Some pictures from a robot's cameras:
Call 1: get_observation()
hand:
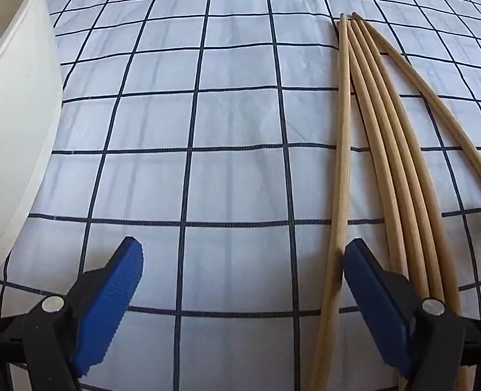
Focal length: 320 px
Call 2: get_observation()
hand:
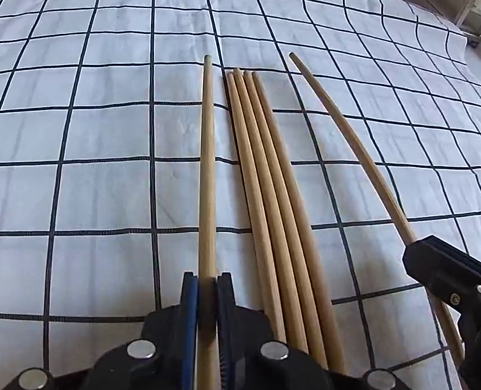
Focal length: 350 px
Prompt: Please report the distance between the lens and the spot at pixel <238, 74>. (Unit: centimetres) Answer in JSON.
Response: {"result_cm": 21.2}

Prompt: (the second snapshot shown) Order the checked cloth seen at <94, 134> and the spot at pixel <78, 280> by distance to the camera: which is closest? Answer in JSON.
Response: {"result": "spot at pixel <78, 280>"}

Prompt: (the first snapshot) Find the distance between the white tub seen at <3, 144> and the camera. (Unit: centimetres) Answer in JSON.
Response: {"result_cm": 9.6}

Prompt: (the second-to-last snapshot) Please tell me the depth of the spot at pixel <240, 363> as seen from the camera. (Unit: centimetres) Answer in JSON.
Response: {"result_cm": 11.1}

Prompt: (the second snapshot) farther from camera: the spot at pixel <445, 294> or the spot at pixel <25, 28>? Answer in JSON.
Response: {"result": "spot at pixel <25, 28>"}

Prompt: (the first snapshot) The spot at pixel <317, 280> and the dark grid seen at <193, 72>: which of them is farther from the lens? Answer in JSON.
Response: {"result": "dark grid seen at <193, 72>"}

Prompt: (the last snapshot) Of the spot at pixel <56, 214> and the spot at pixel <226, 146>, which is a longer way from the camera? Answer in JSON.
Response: {"result": "spot at pixel <226, 146>"}

